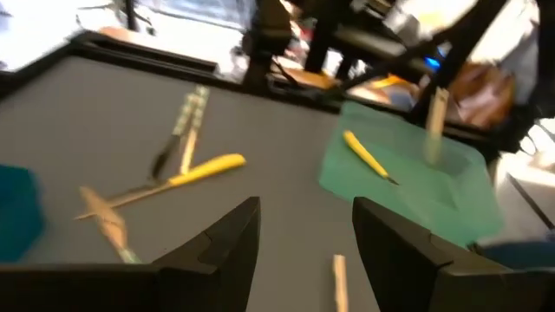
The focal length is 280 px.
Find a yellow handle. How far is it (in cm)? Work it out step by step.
Position in the image: (230, 160)
Opposite edges: (168, 180), (243, 156)
Size in pixels = √((243 - 168)² + (180 - 156)²) = 79 px
True size ≈ 11.0 cm
Depth = focal length · true size / size in pixels = 280 · 11.0 / 79 = 39.0 cm
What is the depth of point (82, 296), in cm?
3.6
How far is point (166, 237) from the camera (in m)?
0.323
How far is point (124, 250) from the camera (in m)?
0.298
